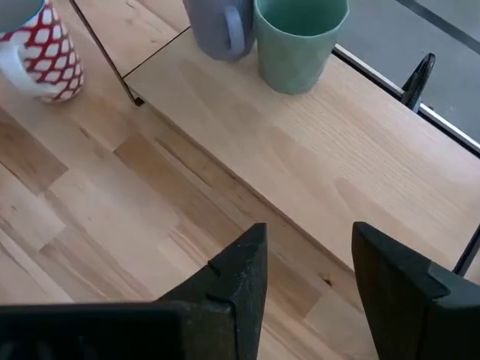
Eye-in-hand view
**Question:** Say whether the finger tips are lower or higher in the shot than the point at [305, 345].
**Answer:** In the shot, the finger tips appear higher than the point at [305, 345].

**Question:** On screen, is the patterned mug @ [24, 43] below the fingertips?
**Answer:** No.

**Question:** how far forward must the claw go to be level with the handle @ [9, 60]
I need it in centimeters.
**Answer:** The handle @ [9, 60] is 21.2 centimeters ahead.

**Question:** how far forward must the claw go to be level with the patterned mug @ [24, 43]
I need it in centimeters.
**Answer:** The patterned mug @ [24, 43] is 22.5 centimeters ahead.

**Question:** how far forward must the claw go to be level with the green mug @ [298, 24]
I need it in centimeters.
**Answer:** The green mug @ [298, 24] is 27.4 centimeters ahead.

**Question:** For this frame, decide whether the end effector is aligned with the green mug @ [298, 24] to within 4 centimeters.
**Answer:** No.

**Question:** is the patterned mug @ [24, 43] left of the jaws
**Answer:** Yes.

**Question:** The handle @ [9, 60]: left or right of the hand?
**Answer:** I'm going with left.

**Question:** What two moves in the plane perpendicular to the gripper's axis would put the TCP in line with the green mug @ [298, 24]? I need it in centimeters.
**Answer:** It's 0.6 centimeters right and 9.0 centimeters up.

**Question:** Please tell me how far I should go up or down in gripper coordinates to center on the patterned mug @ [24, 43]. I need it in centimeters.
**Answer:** Go 7.1 centimeters up.

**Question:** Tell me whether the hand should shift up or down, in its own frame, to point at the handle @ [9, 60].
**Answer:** The gripper should go up.

